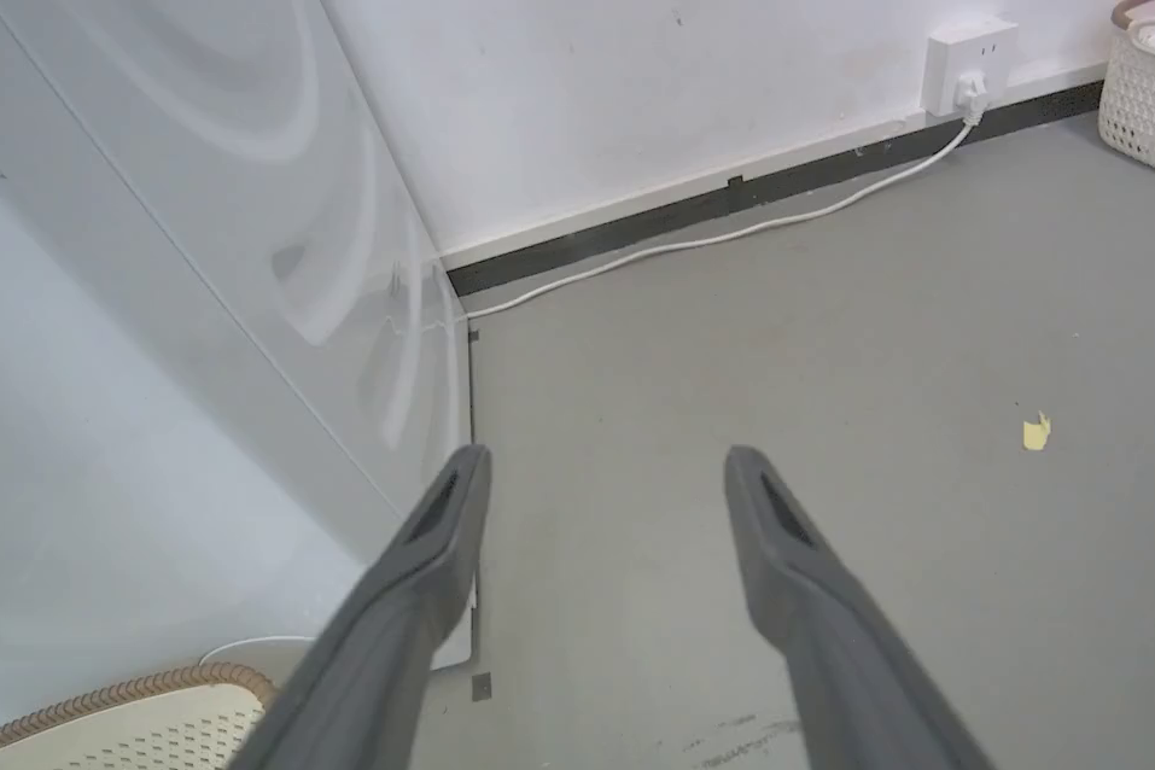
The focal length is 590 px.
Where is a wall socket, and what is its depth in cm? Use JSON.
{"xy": [972, 46], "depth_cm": 67.4}
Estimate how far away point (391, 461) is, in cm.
40.4
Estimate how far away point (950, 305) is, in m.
0.616
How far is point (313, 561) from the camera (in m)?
0.320
